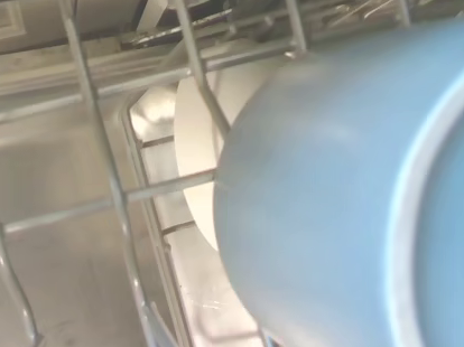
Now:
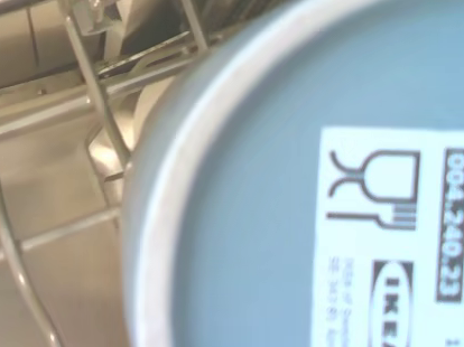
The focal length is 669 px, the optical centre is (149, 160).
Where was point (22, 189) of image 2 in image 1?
[56, 149]
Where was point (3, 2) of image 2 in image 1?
out of view
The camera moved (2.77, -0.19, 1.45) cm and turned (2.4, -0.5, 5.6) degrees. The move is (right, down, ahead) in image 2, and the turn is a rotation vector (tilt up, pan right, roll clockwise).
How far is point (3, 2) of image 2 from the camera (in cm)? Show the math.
In image 1: out of view, so can't triangulate
Depth by eye ≈ 22.2 cm
